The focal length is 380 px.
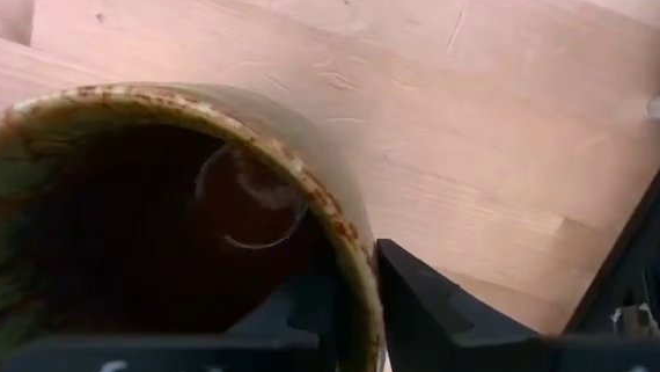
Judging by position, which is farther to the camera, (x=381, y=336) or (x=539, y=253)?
(x=539, y=253)

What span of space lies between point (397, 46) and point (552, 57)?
71mm

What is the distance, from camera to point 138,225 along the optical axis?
0.133m

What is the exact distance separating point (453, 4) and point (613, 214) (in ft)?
0.441

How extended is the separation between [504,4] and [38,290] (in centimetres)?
19.8

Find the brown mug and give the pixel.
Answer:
[165, 234]

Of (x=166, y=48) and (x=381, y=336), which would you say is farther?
(x=166, y=48)

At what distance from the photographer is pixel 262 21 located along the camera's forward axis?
0.538 ft

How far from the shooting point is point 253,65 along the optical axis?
16.9 centimetres

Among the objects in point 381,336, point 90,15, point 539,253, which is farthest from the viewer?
point 539,253

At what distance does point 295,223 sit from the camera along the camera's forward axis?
0.164 meters

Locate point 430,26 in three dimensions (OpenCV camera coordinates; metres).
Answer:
(0.044, -0.070, 0.165)

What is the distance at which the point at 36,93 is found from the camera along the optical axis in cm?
17.1

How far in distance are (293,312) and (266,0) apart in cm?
14.3

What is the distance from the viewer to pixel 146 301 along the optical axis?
0.408 feet

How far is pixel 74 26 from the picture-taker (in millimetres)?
163

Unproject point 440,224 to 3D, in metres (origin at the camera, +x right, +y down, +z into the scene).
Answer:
(0.057, 0.020, 0.193)

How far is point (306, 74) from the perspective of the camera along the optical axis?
0.171 m
